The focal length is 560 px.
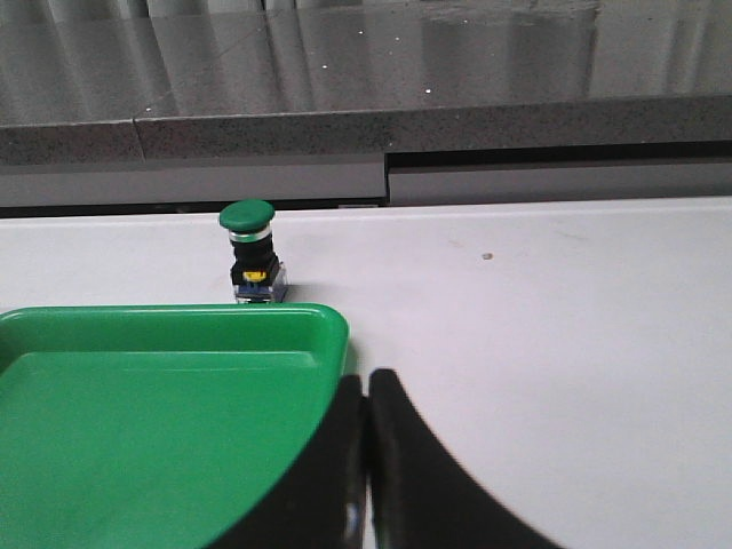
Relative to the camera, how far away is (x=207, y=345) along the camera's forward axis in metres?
0.38

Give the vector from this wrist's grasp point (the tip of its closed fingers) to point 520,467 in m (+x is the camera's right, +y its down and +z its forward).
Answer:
(0.078, 0.073, 0.173)

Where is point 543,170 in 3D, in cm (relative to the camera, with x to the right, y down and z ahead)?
(16.7, -8.3, 52.1)

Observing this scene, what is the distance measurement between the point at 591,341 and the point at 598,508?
0.12 metres

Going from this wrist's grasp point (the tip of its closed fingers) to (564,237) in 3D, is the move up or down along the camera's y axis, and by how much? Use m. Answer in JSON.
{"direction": "up", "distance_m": 0.052}

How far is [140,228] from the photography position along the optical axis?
548mm

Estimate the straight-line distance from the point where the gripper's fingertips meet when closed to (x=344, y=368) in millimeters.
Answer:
246

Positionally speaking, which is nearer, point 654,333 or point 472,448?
point 472,448

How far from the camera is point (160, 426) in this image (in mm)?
329

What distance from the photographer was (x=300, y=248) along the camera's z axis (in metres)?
0.49

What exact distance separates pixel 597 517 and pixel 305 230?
0.34m

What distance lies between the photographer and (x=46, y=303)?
1.473ft

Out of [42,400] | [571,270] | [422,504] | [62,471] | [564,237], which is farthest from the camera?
[564,237]

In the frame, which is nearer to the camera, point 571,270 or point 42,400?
point 42,400

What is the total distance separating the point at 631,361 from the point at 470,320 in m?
0.10

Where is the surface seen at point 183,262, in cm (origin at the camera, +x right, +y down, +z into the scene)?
(-15.5, 0.1, 48.8)

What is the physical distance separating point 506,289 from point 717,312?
0.14 m

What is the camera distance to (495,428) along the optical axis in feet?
1.02

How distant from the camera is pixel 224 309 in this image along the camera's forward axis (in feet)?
1.24

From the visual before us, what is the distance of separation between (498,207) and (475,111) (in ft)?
0.32

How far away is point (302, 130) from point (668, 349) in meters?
0.33

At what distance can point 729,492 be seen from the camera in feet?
0.89

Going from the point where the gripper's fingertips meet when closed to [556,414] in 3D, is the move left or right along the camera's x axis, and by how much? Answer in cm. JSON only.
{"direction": "right", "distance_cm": 10.6}

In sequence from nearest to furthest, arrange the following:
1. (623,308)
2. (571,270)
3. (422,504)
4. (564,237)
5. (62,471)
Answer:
1. (422,504)
2. (62,471)
3. (623,308)
4. (571,270)
5. (564,237)

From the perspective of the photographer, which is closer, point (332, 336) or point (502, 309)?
point (332, 336)

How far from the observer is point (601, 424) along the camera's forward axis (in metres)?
0.31

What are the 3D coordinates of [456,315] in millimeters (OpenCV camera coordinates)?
(67, 38, 397)
